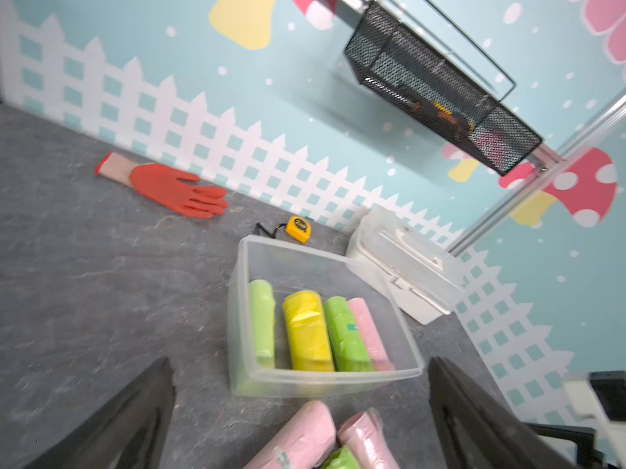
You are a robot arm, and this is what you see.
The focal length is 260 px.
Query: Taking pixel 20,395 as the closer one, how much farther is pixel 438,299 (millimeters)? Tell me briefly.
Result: 386 mm, approximately.
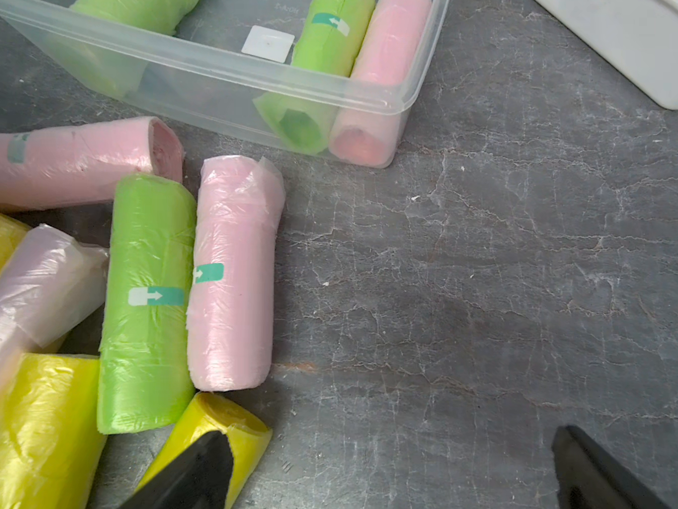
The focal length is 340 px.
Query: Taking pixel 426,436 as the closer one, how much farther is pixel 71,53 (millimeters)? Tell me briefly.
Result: 46 mm, approximately.
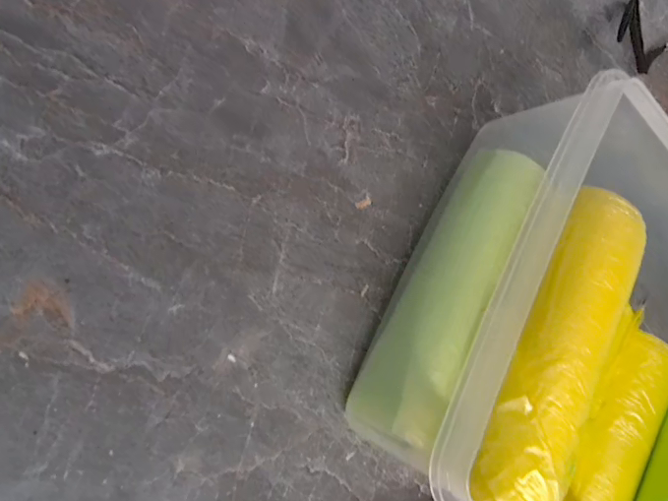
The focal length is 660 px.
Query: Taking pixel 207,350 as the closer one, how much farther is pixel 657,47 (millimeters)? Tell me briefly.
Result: 165 mm, approximately.
